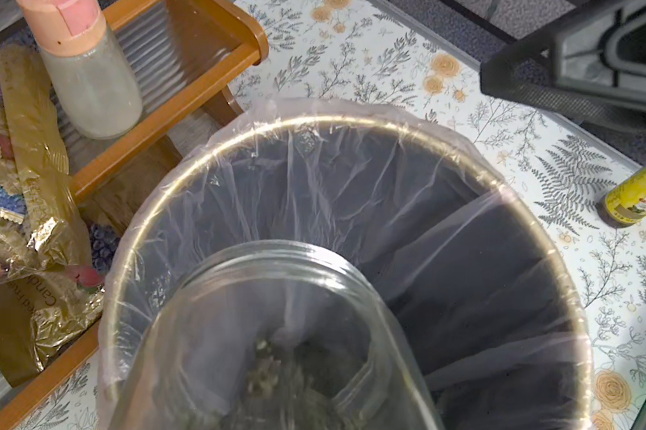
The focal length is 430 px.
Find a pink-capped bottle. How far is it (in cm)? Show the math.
Position in the image: (93, 79)
Opposite edges: (46, 66), (113, 34)
Size in the image = sqrt((113 - 46)**2 + (66 - 34)**2) = 74 px
Real size ~ 5.3 cm
Distance = focal length * real size / size in the image = 430 * 5.3 / 74 = 30.8 cm
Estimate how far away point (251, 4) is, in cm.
66.9
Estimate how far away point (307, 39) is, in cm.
64.2
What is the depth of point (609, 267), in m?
0.502
